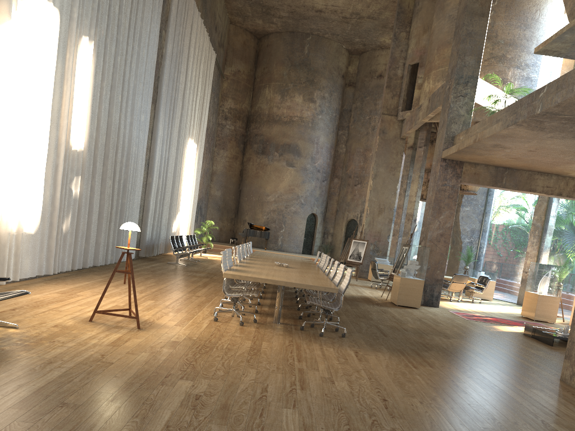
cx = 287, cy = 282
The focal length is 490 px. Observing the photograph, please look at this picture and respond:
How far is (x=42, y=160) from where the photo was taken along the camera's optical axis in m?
8.07

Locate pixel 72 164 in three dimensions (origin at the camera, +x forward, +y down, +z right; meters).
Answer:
(9.20, -2.20, -4.00)

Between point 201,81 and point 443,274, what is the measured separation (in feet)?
41.0

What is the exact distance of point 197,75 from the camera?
61.4 ft

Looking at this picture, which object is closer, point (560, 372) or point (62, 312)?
point (62, 312)

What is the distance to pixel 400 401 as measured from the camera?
4.68m

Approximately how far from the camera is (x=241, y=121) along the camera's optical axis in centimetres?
2680

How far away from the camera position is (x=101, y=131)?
34.1 feet

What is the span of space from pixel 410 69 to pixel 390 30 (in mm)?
5613

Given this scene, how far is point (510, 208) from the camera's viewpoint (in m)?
34.0

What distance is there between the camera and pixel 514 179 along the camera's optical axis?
41.9 feet

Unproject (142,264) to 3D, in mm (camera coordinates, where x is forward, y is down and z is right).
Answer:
(13476, -481, -3964)

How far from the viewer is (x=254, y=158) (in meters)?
26.6

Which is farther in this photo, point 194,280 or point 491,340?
point 194,280

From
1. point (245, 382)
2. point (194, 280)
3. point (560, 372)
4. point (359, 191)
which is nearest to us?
point (245, 382)

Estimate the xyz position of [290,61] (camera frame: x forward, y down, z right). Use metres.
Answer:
(25.38, -11.36, 0.16)

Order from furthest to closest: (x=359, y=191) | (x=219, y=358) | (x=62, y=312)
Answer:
1. (x=359, y=191)
2. (x=62, y=312)
3. (x=219, y=358)

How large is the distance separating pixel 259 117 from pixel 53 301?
21438mm

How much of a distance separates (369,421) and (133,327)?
3366mm

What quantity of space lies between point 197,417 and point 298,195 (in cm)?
2324

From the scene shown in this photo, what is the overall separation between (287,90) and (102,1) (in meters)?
17.1

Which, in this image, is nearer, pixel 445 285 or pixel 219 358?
pixel 219 358

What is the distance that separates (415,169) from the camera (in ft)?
61.7
